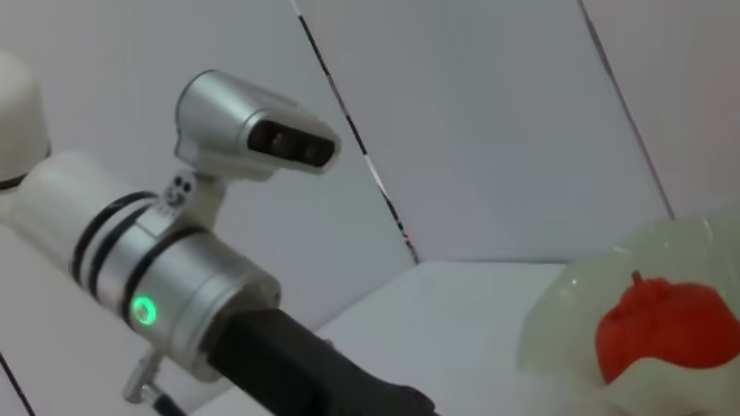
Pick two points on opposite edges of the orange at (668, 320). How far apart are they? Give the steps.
True size ~ 8.1 cm
Opposite edges: (594, 331), (732, 312)
Apparent size = sqrt((732 - 594)**2 + (331 - 312)**2) = 139 px
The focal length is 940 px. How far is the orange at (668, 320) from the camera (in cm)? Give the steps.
Depth = focal length * true size / apparent size = 940 * 8.1 / 139 = 54.8 cm
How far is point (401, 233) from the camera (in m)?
1.04
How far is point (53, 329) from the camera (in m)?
0.87
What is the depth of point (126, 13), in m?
0.92
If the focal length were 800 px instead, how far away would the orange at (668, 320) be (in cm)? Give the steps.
Depth = focal length * true size / apparent size = 800 * 8.1 / 139 = 46.6 cm
